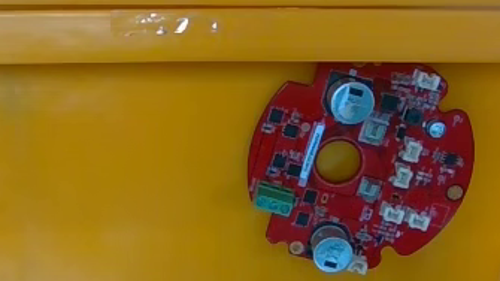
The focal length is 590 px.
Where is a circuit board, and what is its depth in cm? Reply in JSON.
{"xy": [358, 166], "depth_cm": 24.8}
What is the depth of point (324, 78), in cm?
23.3
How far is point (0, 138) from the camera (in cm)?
24.9
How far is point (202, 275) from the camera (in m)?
0.28
